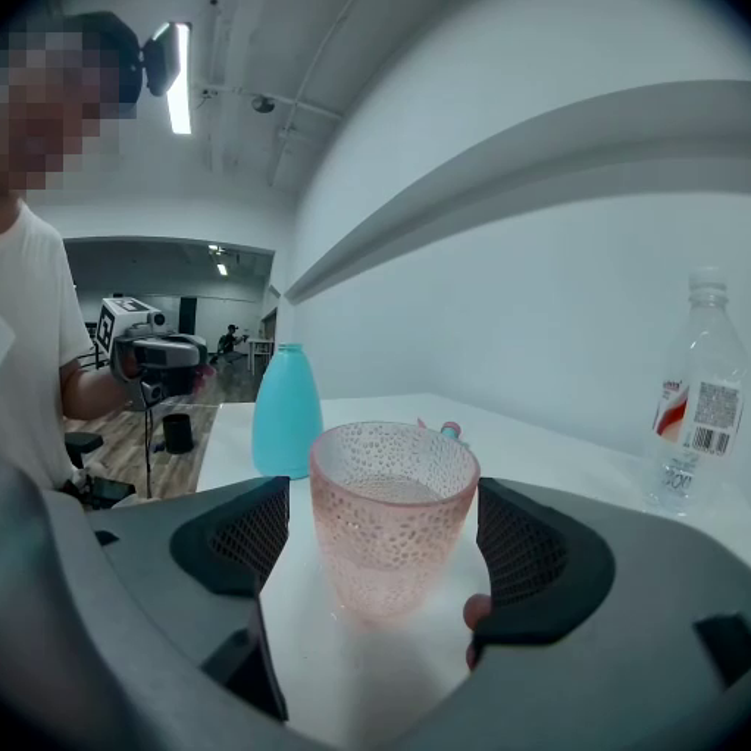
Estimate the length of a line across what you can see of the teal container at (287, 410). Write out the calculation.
Real size ≈ 7.0 cm
Opposite edges: (254, 411), (321, 411)
Size in pixels = 321 - 254 = 67 px
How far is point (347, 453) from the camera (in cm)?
11.7
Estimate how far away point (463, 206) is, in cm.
64.7
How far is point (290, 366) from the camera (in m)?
0.213
